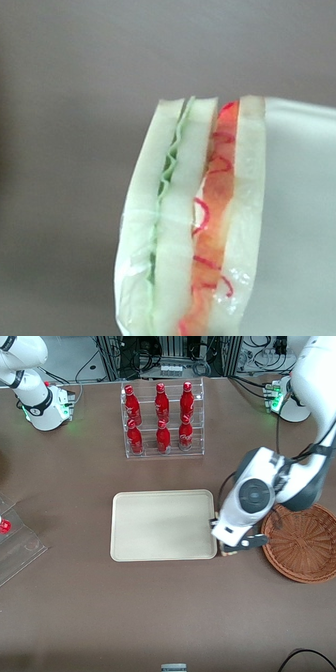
point (x=211, y=22) depth from viewpoint (cm):
26
real distance point (x=307, y=335) to the sandwich at pixel (x=193, y=249) (cm):
22
front-most of point (x=92, y=271), the sandwich at pixel (x=193, y=249):
sandwich at pixel (x=193, y=249)
estimated depth of point (x=246, y=225) (cm):
13
point (x=210, y=259) depth (from camera) (cm):
12
point (x=318, y=13) distance from viewpoint (cm):
25
